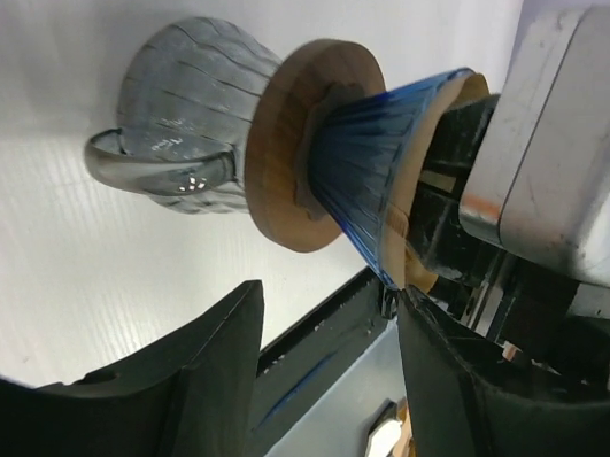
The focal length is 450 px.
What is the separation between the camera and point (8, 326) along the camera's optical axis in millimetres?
233

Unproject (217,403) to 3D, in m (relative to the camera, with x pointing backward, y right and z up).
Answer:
(-0.091, -0.018, -0.036)

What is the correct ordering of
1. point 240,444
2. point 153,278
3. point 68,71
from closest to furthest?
point 240,444 → point 68,71 → point 153,278

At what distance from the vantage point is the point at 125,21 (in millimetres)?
226

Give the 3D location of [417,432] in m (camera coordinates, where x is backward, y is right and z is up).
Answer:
(-0.110, 0.028, -0.051)

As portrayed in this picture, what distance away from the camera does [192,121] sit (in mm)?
207

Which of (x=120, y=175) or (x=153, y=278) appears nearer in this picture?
(x=120, y=175)

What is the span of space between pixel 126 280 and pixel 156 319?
43 millimetres

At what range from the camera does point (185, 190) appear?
200 millimetres

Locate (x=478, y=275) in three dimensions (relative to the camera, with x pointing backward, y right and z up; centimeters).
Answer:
(-12.7, 5.0, -1.3)

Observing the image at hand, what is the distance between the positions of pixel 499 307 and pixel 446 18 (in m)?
0.450

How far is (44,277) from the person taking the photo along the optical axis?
238 millimetres

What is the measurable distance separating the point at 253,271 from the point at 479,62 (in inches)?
17.80

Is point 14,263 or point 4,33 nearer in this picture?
point 4,33

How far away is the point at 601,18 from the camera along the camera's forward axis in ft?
0.226

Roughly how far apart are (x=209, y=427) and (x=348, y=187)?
0.109m

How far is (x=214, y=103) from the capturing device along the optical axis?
0.685 feet

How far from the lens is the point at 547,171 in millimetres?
70

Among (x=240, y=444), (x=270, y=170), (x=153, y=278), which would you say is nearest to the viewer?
(x=240, y=444)

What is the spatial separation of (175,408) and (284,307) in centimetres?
36.7

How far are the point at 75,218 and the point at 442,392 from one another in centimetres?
21.8

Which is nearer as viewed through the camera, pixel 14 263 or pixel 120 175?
pixel 120 175

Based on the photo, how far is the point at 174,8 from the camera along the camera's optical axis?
24.3 centimetres
